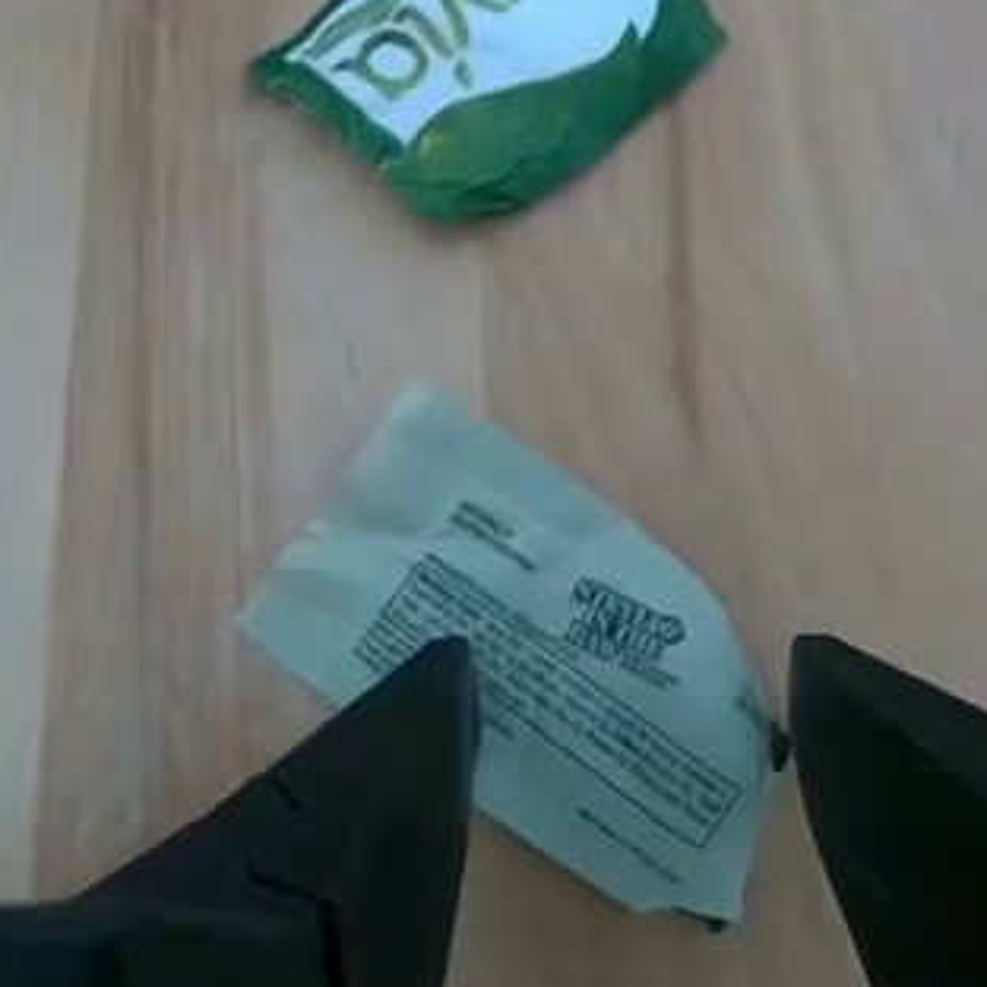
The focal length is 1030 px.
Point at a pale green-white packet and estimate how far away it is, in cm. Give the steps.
Pixel: (514, 646)
Opposite edges: (329, 501), (761, 810)
Size in pixels = √((761 − 329)² + (810 − 501)²) = 531 px
Actual size ≈ 5.7 cm
Distance = focal length × actual size ÷ size in pixels = 1030 × 5.7 ÷ 531 = 11.1 cm
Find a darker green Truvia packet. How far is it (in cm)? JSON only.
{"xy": [491, 49], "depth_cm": 12.5}
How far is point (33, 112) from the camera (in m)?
0.117
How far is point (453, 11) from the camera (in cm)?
12.5
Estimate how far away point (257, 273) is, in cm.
11.6
